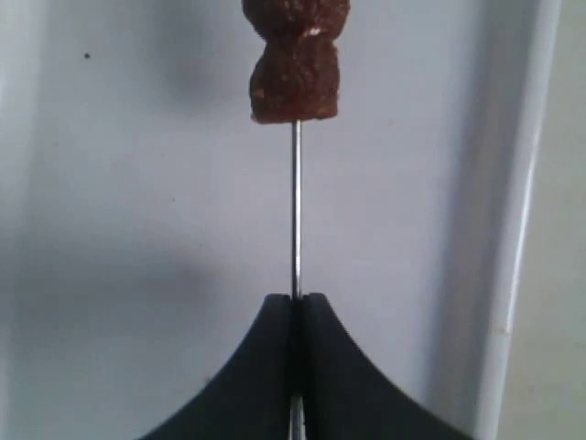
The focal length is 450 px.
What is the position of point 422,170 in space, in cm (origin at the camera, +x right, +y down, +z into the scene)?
(4.1, -1.0, 14.1)

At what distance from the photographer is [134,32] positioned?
163mm

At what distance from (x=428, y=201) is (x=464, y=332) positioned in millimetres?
41

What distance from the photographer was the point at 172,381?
163mm

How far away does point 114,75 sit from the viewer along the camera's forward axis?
0.165 metres

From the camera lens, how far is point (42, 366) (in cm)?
17.5

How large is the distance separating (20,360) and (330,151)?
14.5 centimetres

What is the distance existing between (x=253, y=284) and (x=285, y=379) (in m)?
0.076

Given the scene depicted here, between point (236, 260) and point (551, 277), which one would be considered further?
point (236, 260)

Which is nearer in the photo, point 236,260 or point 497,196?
point 497,196

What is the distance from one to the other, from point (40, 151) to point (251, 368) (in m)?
0.136

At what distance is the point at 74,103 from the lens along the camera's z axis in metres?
0.169

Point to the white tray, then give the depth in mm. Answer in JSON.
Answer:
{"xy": [138, 183], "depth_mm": 164}

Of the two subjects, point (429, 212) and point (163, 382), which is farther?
point (163, 382)

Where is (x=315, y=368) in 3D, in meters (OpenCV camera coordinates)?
(0.004, 0.030, 0.082)

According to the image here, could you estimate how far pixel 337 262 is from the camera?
5.83 inches

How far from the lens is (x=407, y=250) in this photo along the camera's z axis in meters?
0.143

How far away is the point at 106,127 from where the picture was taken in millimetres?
166

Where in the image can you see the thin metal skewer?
[295, 211]
